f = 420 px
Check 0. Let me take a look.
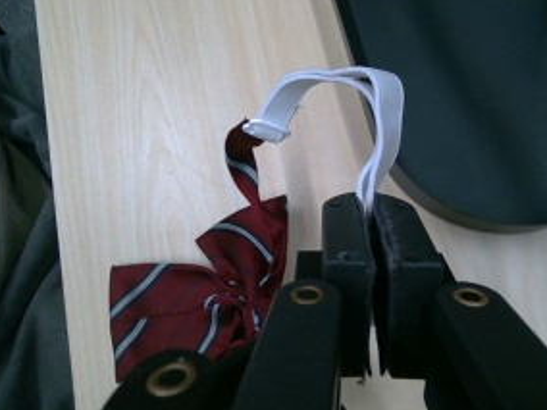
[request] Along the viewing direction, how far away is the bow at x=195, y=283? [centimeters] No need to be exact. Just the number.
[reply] 24
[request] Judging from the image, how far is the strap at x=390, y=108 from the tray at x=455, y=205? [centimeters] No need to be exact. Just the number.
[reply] 15
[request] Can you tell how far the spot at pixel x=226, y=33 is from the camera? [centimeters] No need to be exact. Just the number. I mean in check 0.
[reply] 28
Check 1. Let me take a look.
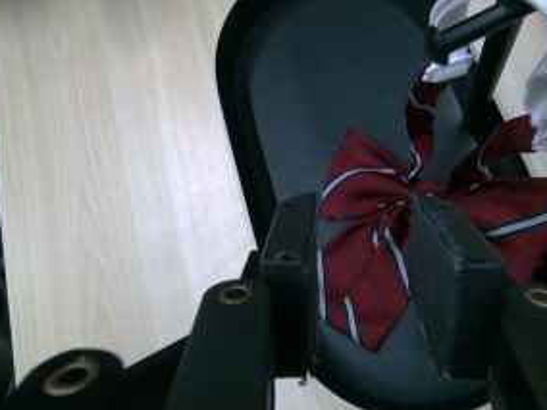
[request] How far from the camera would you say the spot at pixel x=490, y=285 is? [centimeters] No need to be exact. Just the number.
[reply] 7
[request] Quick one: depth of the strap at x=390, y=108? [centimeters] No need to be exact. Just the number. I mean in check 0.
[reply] 10
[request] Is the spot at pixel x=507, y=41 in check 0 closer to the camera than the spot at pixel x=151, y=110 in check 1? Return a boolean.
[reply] True
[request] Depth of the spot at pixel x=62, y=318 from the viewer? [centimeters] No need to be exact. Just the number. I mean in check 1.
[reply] 31
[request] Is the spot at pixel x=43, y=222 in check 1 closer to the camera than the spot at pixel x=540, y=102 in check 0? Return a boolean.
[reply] False
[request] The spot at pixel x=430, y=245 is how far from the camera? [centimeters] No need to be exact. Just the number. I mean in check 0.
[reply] 8
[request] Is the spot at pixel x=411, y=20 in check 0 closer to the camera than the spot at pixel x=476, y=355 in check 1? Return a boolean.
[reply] False
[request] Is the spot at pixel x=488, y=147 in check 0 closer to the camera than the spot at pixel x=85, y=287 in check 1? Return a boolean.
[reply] True
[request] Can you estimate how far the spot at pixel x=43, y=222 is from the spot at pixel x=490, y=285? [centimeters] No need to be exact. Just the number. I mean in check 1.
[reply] 34
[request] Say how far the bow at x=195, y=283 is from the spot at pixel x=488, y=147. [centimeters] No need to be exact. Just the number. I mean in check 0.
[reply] 18
